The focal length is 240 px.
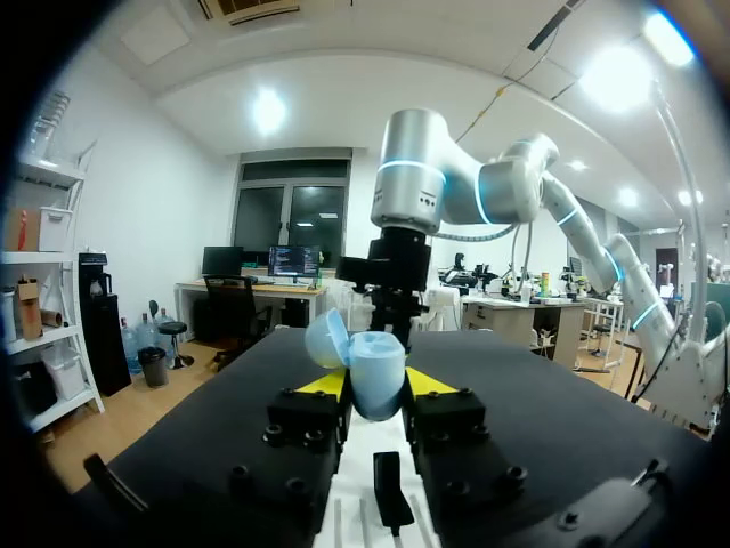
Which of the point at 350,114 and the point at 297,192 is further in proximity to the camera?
the point at 297,192

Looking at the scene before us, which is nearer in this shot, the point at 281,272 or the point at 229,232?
the point at 281,272

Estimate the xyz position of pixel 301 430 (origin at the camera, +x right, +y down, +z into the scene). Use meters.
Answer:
(-0.029, 0.060, 0.077)

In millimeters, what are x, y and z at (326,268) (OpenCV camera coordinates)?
(-578, -118, 2791)

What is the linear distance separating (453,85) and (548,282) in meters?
1.76

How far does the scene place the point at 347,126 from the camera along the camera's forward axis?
86.04 inches

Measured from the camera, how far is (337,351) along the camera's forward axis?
0.384 ft

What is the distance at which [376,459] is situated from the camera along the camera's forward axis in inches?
5.74

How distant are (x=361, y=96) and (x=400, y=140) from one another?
1999 millimetres

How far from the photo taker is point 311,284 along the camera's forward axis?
224.7 centimetres

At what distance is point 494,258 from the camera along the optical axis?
2731 mm

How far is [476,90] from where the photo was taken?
142.3cm

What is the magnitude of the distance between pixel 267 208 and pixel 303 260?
1.17 metres

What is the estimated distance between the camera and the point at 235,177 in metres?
2.69

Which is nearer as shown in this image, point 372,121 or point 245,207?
point 372,121

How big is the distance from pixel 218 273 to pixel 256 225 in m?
0.92

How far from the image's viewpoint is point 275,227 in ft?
9.36
